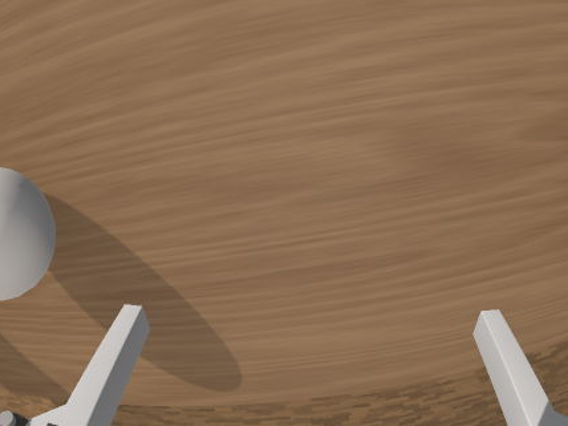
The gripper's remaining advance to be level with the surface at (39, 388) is 4.9 cm.
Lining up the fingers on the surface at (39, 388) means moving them 20.0 cm left and 14.2 cm down.
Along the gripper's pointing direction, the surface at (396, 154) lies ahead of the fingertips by 6.0 cm.
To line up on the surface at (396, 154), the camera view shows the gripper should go up.
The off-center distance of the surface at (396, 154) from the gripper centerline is 3.2 cm right.
